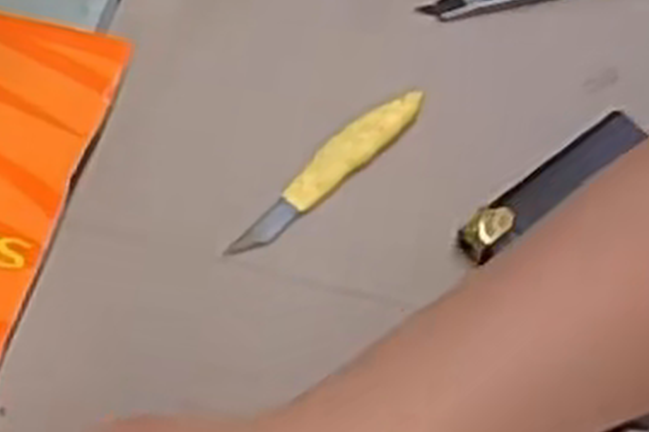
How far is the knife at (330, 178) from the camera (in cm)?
46.9
